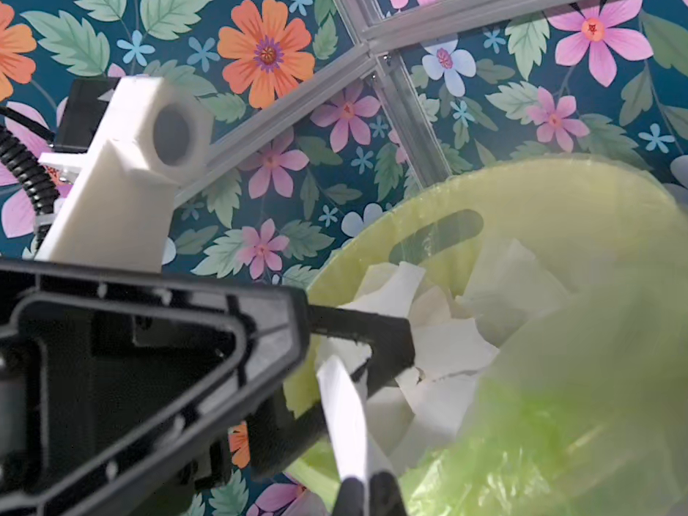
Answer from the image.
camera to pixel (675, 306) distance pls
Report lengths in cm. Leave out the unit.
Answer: 19.0
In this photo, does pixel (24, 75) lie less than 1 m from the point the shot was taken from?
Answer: yep
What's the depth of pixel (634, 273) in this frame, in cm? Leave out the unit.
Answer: 20.1
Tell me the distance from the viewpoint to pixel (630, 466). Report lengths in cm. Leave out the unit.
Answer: 19.0
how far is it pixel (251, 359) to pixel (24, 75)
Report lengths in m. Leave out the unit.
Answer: 0.502
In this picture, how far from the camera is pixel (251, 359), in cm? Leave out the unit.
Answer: 10.0
